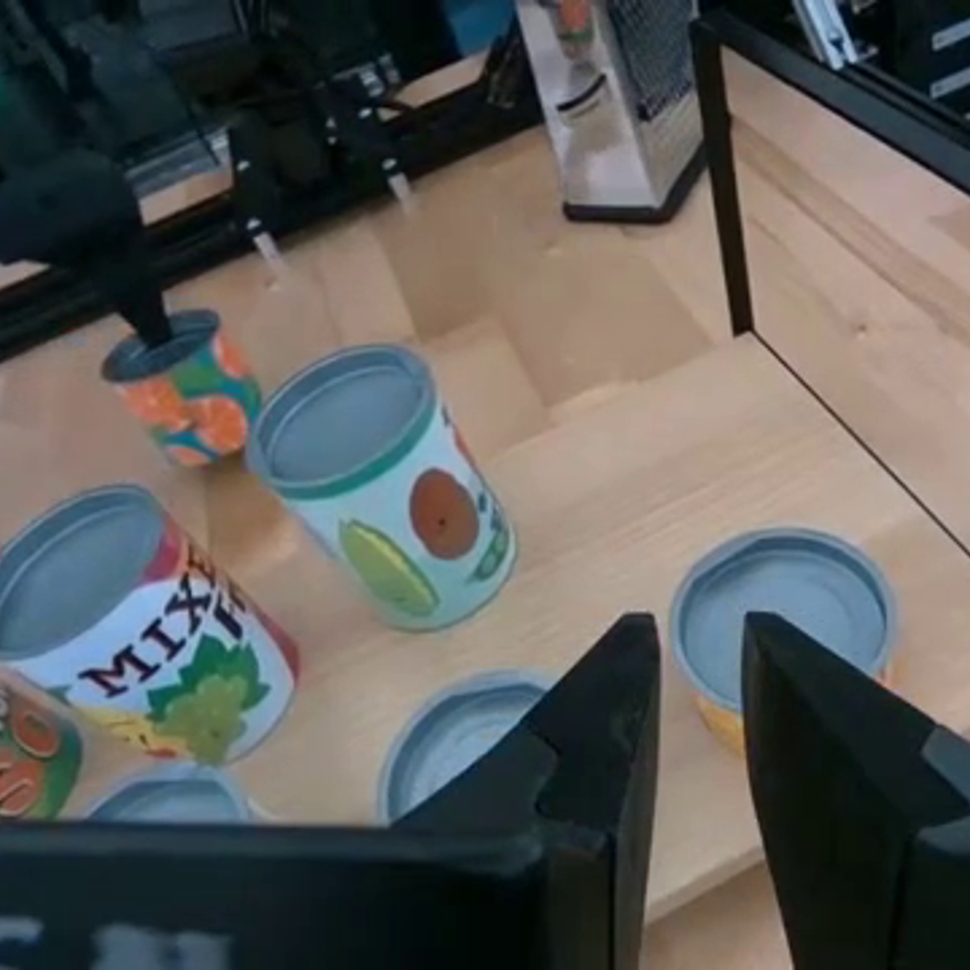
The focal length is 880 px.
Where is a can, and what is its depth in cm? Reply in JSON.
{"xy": [106, 610], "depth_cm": 25.1}
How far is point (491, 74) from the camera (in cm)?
66.2
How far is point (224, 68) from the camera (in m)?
0.56
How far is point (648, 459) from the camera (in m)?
0.35
